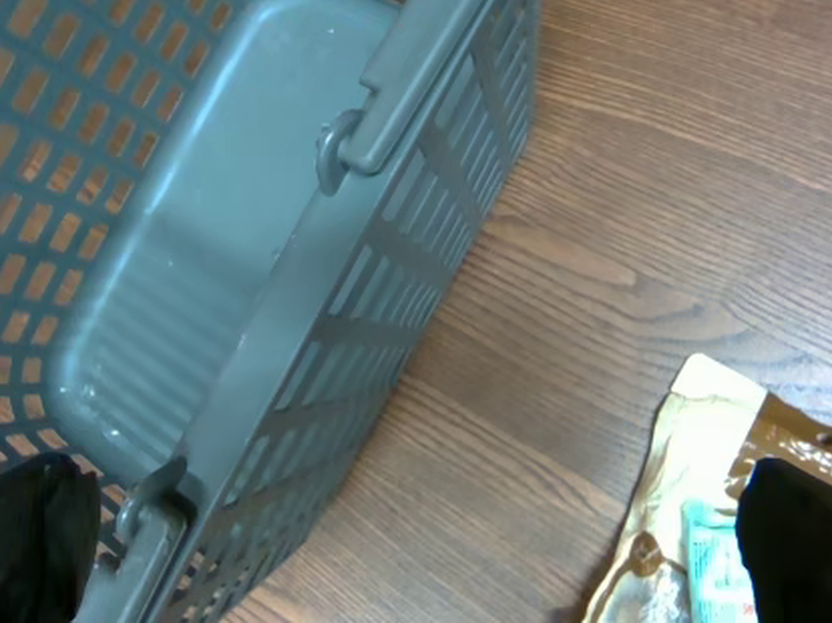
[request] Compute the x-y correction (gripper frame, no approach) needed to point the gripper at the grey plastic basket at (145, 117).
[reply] left by 171 millimeters; down by 33 millimeters
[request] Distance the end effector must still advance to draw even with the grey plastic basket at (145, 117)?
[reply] 366 millimeters
